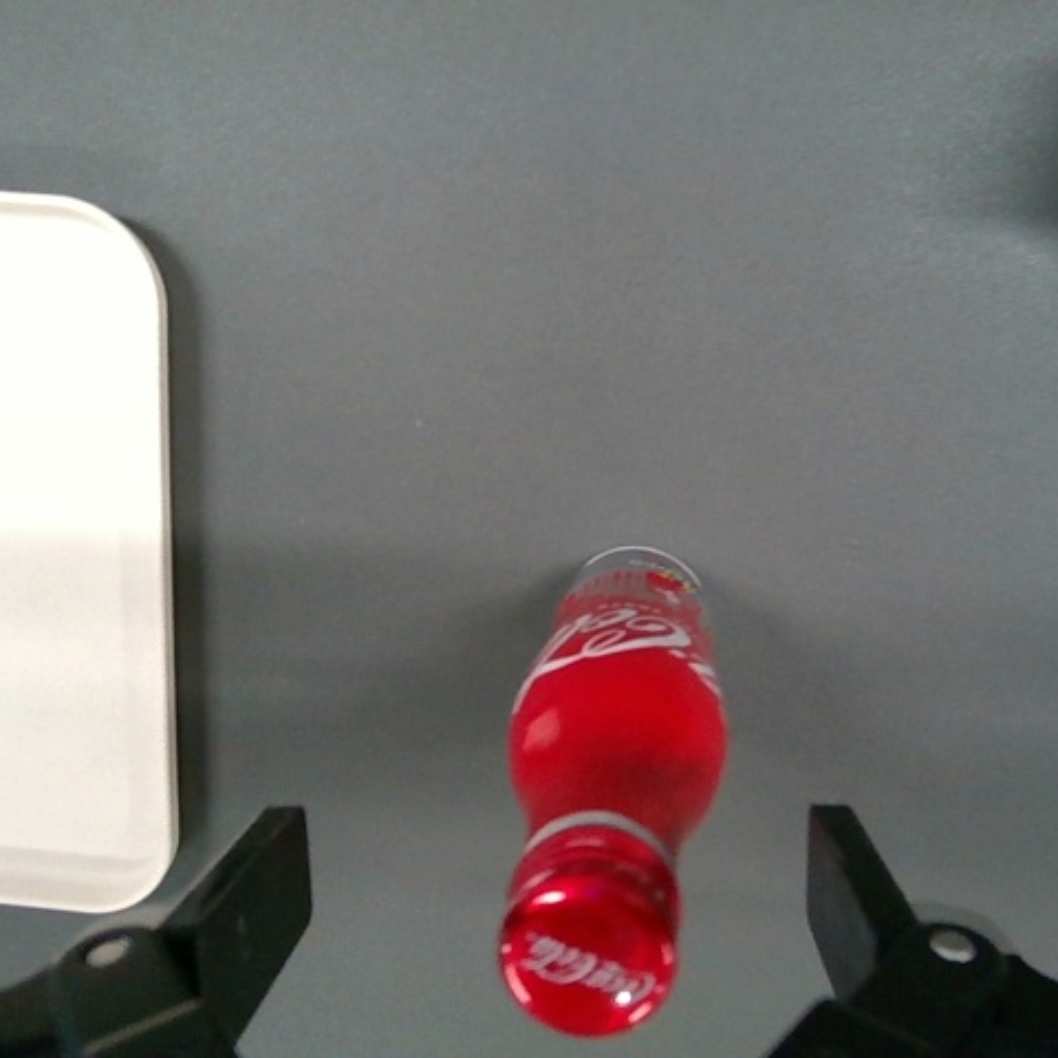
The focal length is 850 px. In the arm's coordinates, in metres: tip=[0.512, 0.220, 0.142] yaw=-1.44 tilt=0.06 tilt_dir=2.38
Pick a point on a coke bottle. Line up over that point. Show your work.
Coke bottle: pixel (611, 818)
Where the gripper would land: (550, 821)
Offset right in the image ≈ 0.012 m
Offset up in the image ≈ 0.006 m
Image right, in the arm's axes = (cos(yaw), sin(yaw)) = (cos(-1.44), sin(-1.44)) = (0.130, -0.991)
Image up, in the arm's axes = (-sin(yaw), cos(yaw)) = (0.991, 0.130)
Move = offset right · image right + offset up · image up = 0.012 · (0.130, -0.991) + 0.006 · (0.991, 0.130) = (0.008, -0.011) m
Target = tip + move = (0.512, 0.220) + (0.008, -0.011) = (0.520, 0.209) m
Distance to move = √(0.008² + (-0.011)²) = 0.014 m
Lined up to begin with (within 0.02 m)? 0.014 < 0.02, so yes
